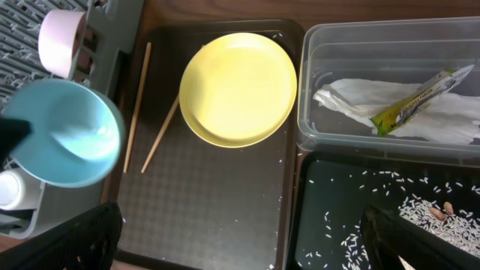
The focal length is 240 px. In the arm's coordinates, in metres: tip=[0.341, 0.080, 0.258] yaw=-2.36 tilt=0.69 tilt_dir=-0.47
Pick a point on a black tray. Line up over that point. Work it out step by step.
Black tray: pixel (335, 197)
Spot straight below the gripper: (285, 198)
Gap right in the image ≈ 0.067 m
Gap up in the image ≈ 0.002 m
Image right, in the arm's axes = (cos(yaw), sin(yaw)) = (cos(-2.36), sin(-2.36)) = (-0.710, -0.704)
Image up, in the arm's axes = (-sin(yaw), cos(yaw)) = (0.704, -0.710)
Move = gap right * image right + gap up * image up = 0.067 * (-0.710, -0.704) + 0.002 * (0.704, -0.710) = (-0.046, -0.049) m
Target = tip + move = (0.341, 0.080) + (-0.046, -0.049) = (0.295, 0.031) m
Distance to move = sqrt((-0.046)^2 + (-0.049)^2) = 0.067 m
Already lined up (within 0.02 m)? 0.067 >= 0.02, so no
